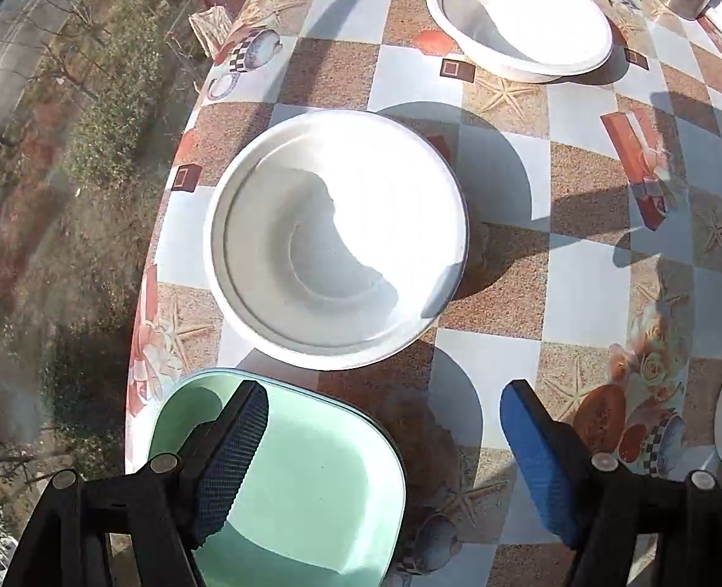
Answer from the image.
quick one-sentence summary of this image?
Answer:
A two-fingered gripper is held over a sunlit table with a checked, seashell-patterned cloth, white bowls and a light green dish.
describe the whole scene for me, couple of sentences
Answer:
The camera looks down past two black gripper fingers with blue pads at a table covered in a checked cloth printed with starfish and shells. A round white bowl sits near the middle, with a pale green rounded dish below it and another white dish at the top. Strong sunlight casts sharp shadows, and there's dry grass and shrubs off to the left.
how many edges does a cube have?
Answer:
12 edges
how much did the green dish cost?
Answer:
Can't tell the price from a photo.
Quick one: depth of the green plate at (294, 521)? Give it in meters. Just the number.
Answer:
0.205
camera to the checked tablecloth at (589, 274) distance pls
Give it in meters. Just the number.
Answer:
0.213
